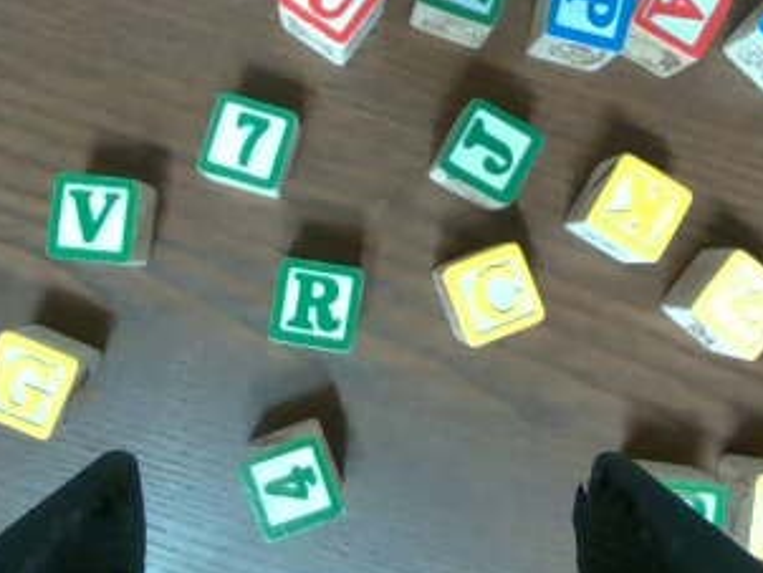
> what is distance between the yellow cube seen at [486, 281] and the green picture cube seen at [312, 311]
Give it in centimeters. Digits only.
6.2
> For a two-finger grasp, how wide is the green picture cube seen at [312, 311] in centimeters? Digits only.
3.0
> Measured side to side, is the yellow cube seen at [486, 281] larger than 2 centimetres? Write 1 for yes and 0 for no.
1
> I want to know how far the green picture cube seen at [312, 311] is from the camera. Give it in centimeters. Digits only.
28.9
